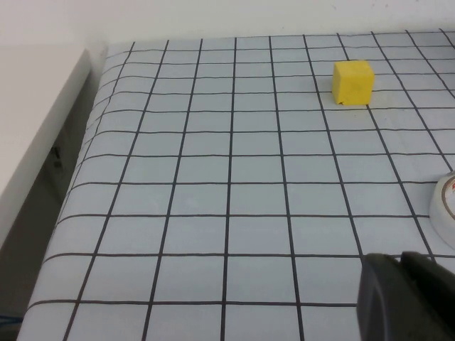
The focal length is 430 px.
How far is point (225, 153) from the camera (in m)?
0.393
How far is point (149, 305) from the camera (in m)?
0.273
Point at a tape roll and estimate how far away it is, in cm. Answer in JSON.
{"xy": [443, 202], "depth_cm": 31.5}
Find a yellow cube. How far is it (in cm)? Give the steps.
Location: (352, 74)
Opposite edges: (352, 60), (352, 104)
Size in pixels = 104 − 60 = 44 px
True size ≈ 4.5 cm
Distance = focal length × true size / size in pixels = 430 × 4.5 / 44 = 44.0 cm
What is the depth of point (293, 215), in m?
0.329
